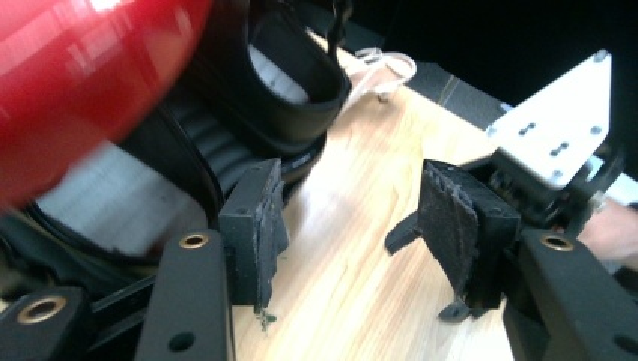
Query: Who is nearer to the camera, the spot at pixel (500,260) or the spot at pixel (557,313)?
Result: The spot at pixel (557,313).
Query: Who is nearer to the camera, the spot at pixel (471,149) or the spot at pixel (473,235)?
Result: The spot at pixel (473,235).
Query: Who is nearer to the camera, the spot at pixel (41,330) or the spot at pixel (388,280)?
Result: The spot at pixel (41,330).
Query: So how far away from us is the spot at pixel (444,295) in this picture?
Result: ~384 mm.
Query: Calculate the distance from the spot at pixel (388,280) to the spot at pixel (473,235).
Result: ~321 mm.
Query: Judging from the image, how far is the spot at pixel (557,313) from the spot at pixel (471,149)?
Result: ~509 mm.
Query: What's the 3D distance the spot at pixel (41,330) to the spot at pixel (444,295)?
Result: ~399 mm.
